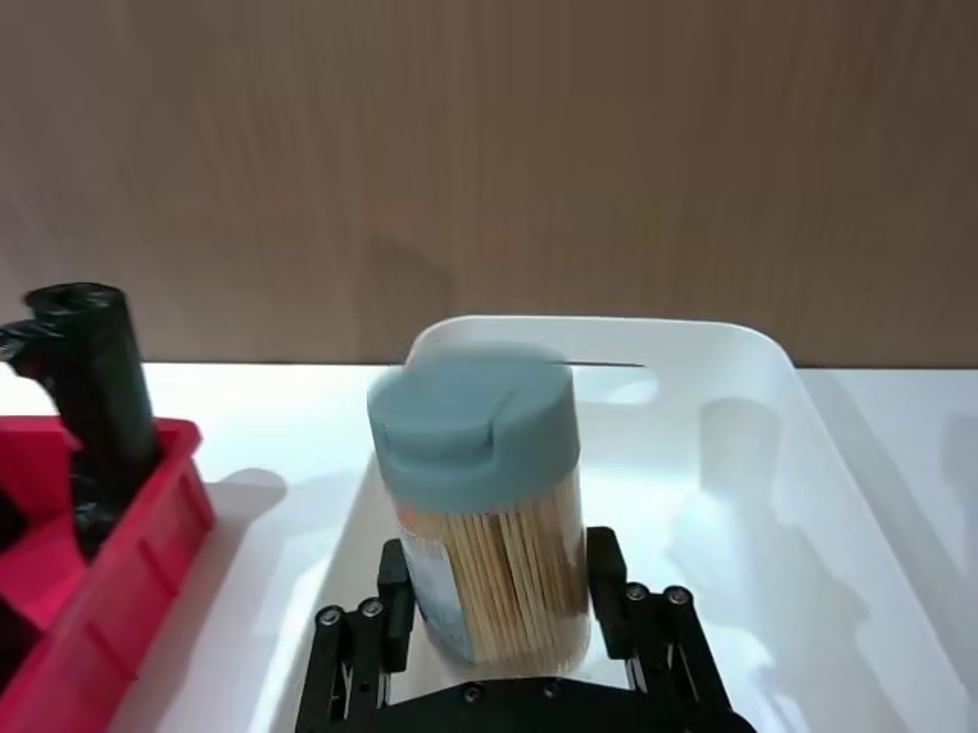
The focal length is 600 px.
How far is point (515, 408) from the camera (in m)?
0.115
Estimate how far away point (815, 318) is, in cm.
46.4
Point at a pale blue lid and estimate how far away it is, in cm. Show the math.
Position in the image: (474, 426)
Endpoints: (374, 440), (575, 419)
Size in the image = √((575 − 374)² + (440 − 419)²) = 202 px
Actual size ≈ 4.1 cm
Depth = focal length × actual size / size in the image = 600 × 4.1 / 202 = 12.2 cm
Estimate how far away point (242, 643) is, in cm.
31.7
